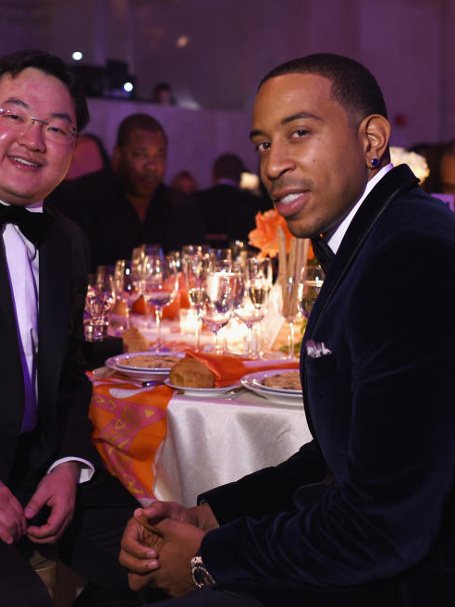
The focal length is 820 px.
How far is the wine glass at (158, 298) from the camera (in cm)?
283.6
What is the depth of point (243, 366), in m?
2.201
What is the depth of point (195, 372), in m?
2.119
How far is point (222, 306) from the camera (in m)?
2.375
